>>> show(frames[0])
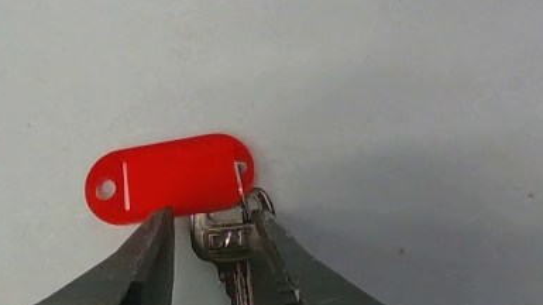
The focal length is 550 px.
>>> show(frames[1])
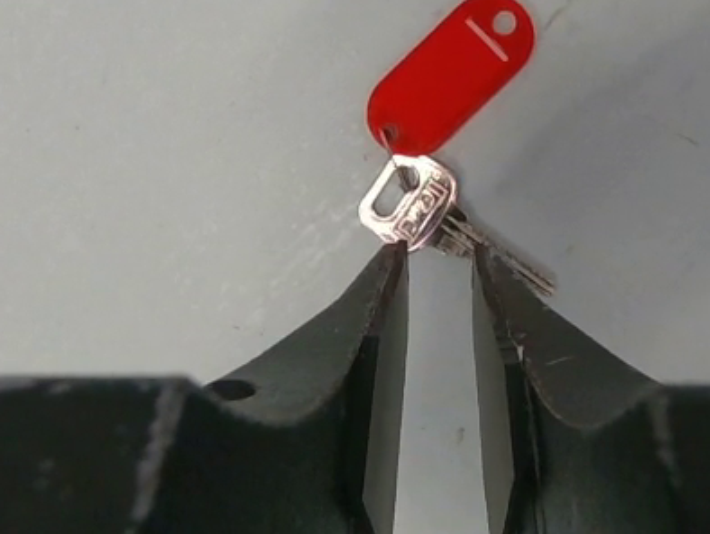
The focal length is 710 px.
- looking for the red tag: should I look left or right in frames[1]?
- Right.
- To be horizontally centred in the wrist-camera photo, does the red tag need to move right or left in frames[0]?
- Right.
